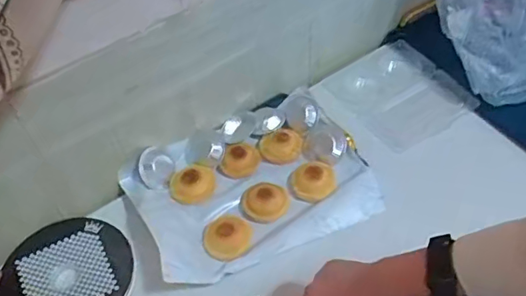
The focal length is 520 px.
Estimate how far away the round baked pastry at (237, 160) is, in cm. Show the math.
Opposite edges: (221, 160), (260, 160)
Physical size: about 6.2 cm
Size in the image = 260 - 221 = 39 px
Depth = focal length * physical size / size in the image = 520 * 6.2 / 39 = 82.7 cm
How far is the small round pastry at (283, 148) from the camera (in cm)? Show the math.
Opposite edges: (257, 146), (302, 146)
Physical size: about 7.2 cm
Size in the image = 302 - 257 = 45 px
Depth = focal length * physical size / size in the image = 520 * 7.2 / 45 = 83.2 cm
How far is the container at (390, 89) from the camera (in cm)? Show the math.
Opposite edges: (321, 83), (478, 104)
Physical size: about 27.5 cm
Size in the image = sqrt((478 - 321)^2 + (104 - 83)^2) = 158 px
Depth = focal length * physical size / size in the image = 520 * 27.5 / 158 = 90.5 cm
